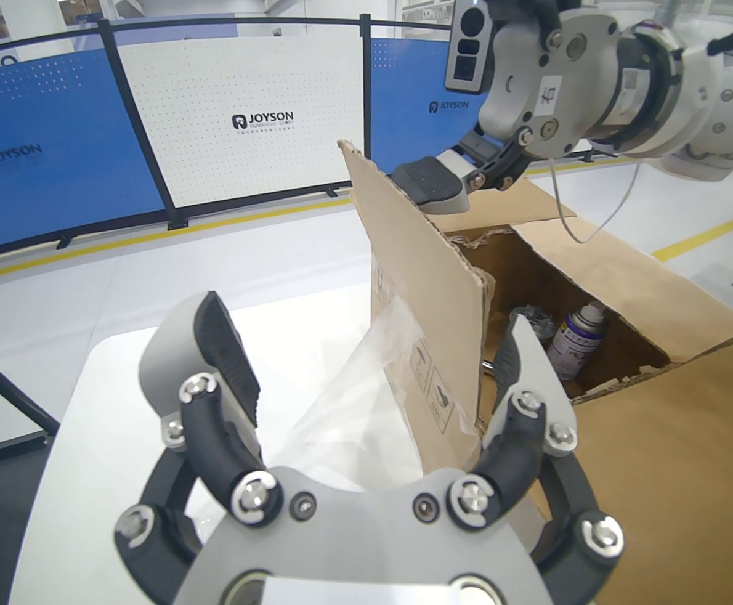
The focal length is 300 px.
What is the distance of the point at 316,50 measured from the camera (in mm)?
1785

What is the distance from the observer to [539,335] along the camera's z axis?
0.369 m

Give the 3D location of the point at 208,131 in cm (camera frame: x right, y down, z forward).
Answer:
(-100.2, -108.5, 179.7)

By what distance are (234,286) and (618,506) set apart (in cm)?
164.0

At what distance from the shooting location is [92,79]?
1412mm

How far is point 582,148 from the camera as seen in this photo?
3183 millimetres

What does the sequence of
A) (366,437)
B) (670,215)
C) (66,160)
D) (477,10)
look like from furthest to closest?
(670,215)
(66,160)
(366,437)
(477,10)

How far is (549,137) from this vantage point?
166 millimetres

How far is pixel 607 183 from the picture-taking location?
2794mm

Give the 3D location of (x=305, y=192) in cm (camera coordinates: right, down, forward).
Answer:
(-48.4, -87.7, 231.8)

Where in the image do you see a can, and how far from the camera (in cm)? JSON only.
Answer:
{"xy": [577, 339], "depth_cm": 33.2}

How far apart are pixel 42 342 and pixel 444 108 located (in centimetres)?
297.2

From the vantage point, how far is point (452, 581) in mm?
54

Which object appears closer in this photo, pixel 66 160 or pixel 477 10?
pixel 477 10

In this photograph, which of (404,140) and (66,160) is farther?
(404,140)

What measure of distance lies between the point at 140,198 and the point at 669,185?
15.789 feet

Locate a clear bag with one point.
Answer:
(361, 400)

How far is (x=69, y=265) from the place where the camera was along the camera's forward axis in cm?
168.7

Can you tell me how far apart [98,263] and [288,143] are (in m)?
1.438
